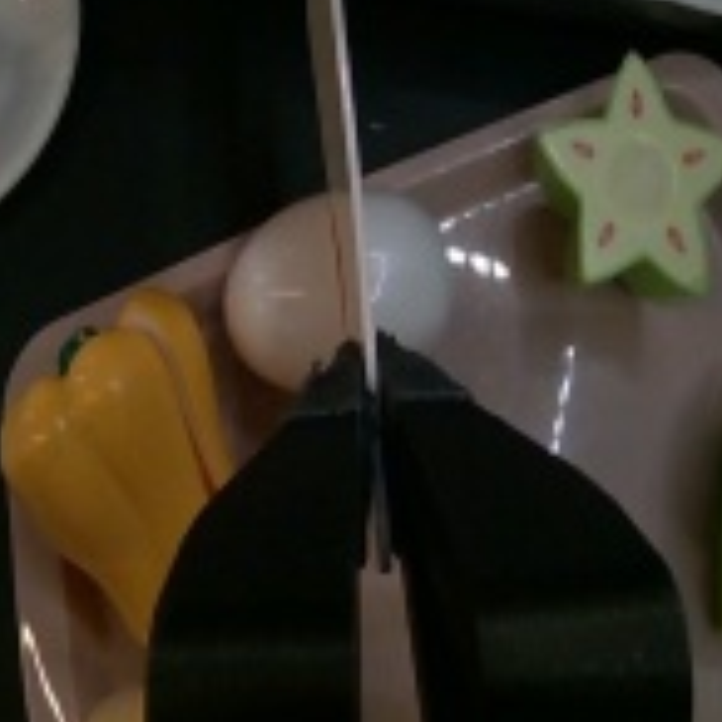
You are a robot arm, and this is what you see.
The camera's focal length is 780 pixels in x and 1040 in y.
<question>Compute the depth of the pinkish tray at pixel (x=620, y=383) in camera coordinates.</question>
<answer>22.8 centimeters</answer>
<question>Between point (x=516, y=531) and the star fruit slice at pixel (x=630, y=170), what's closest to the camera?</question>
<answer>Point (x=516, y=531)</answer>
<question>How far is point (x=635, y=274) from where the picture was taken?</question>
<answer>21.7 centimeters</answer>
